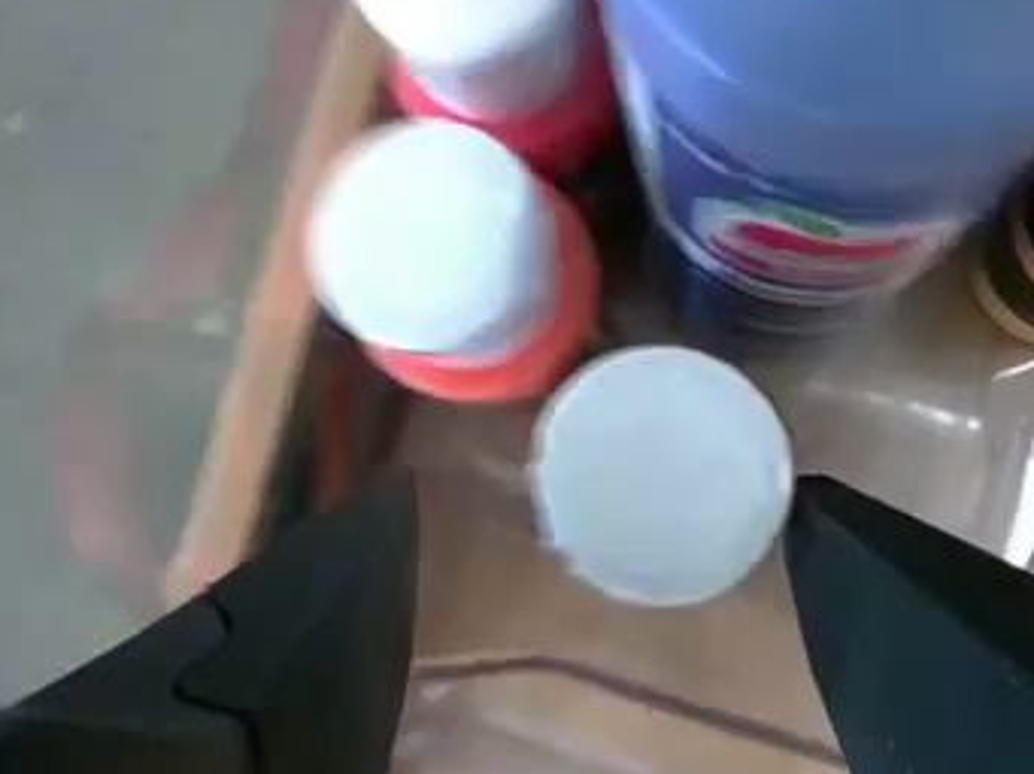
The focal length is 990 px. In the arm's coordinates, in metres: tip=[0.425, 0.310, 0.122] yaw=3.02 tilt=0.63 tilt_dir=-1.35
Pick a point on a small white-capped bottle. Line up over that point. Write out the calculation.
Small white-capped bottle: pixel (659, 475)
Spot straight below the gripper: (605, 511)
Gap right in the image ~ 0.007 m
Gap up in the image ~ 0.004 m
Image right, in the arm's axes = (cos(yaw), sin(yaw)) = (cos(3.02), sin(3.02)) = (-0.993, 0.121)
Image up, in the arm's axes = (-sin(yaw), cos(yaw)) = (-0.121, -0.993)
Move = gap right * image right + gap up * image up = 0.007 * (-0.993, 0.121) + 0.004 * (-0.121, -0.993) = (-0.007, -0.003) m
Goal = tip + move = (0.425, 0.310) + (-0.007, -0.003) = (0.418, 0.307) m
Length of the move = sqrt((-0.007)**2 + (-0.003)**2) = 0.008 m
Lined up to begin with (within 0.02 m)? 0.008 < 0.02, so yes
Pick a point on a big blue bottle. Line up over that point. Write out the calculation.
Big blue bottle: pixel (871, 28)
Spot straight below the gripper: (605, 511)
Gap right in the image ~ 0.027 m
Gap up in the image ~ 0.030 m
Image right, in the arm's axes = (cos(yaw), sin(yaw)) = (cos(3.02), sin(3.02)) = (-0.993, 0.121)
Image up, in the arm's axes = (-sin(yaw), cos(yaw)) = (-0.121, -0.993)
Move = gap right * image right + gap up * image up = 0.027 * (-0.993, 0.121) + 0.030 * (-0.121, -0.993) = (-0.030, -0.027) m
Goal = tip + move = (0.425, 0.310) + (-0.030, -0.027) = (0.395, 0.283) m
Length of the move = sqrt((-0.030)**2 + (-0.027)**2) = 0.040 m
Lined up to begin with (within 0.02 m)? 0.040 >= 0.02, so no
